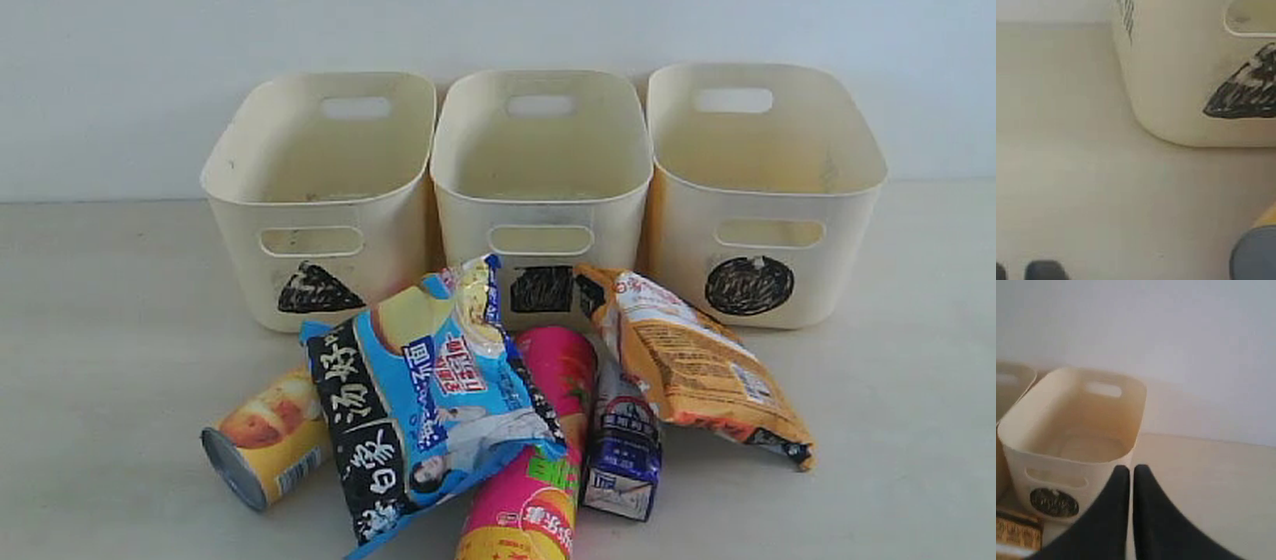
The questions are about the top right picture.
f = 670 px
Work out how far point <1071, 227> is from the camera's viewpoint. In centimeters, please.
40.6 centimeters.
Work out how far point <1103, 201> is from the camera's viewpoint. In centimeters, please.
43.1 centimeters.
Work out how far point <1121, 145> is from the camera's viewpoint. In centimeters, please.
48.8 centimeters.
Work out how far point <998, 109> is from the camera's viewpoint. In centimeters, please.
51.6 centimeters.
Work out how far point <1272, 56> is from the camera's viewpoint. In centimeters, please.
44.0 centimeters.
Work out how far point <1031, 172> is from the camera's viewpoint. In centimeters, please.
44.9 centimeters.
